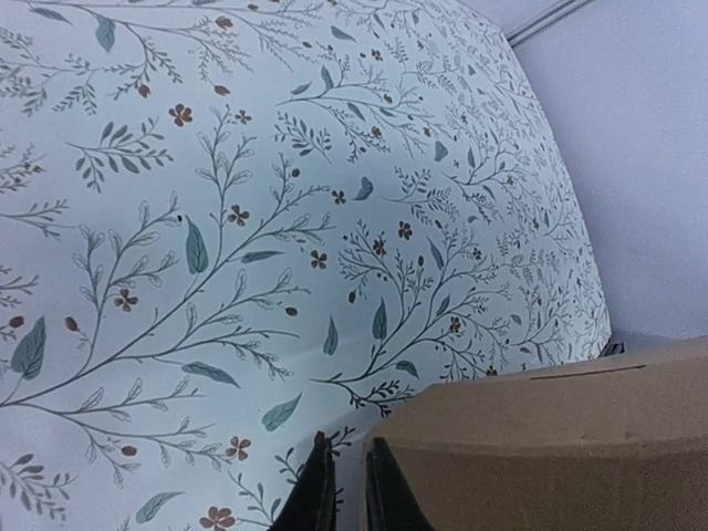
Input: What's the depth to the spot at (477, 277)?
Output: 14.4 inches.
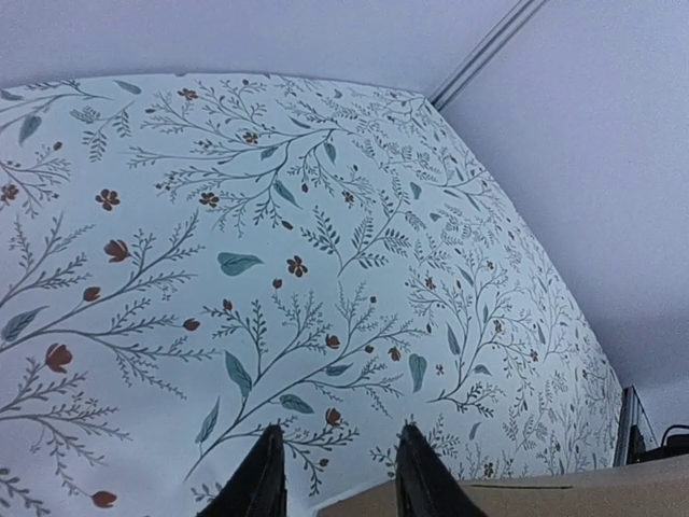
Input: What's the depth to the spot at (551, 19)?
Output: 20.1 inches.
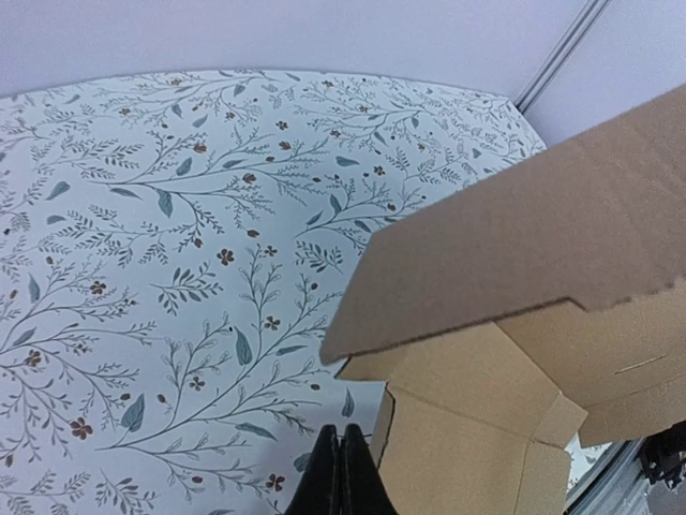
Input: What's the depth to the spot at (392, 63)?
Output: 23.6 inches.
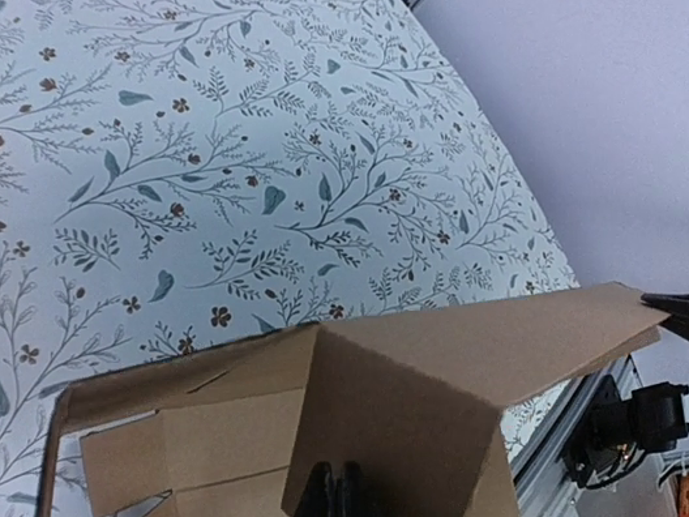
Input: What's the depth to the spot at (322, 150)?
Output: 17.7 inches.
